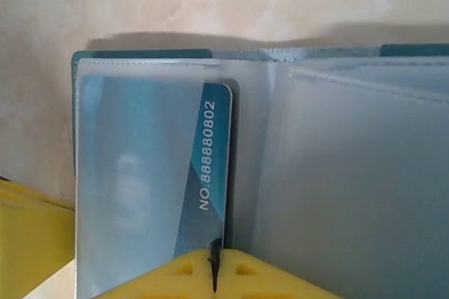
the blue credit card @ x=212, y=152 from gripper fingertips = 2.9 centimeters
